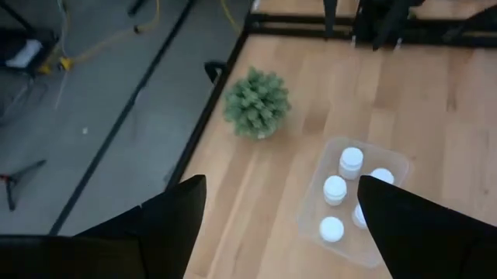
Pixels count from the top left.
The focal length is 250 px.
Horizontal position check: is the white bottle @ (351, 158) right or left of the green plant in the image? right
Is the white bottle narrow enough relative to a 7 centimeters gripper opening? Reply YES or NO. YES.
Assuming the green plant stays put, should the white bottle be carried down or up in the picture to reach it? up
